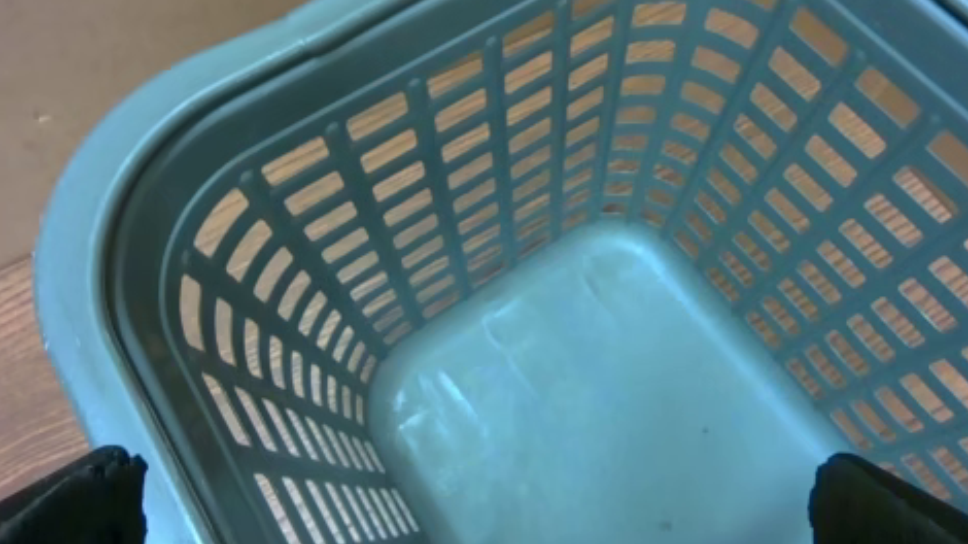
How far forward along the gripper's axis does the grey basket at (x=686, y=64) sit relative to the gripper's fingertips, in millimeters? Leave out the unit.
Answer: 241
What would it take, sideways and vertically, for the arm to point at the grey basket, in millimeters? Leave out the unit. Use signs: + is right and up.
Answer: [87, 17]
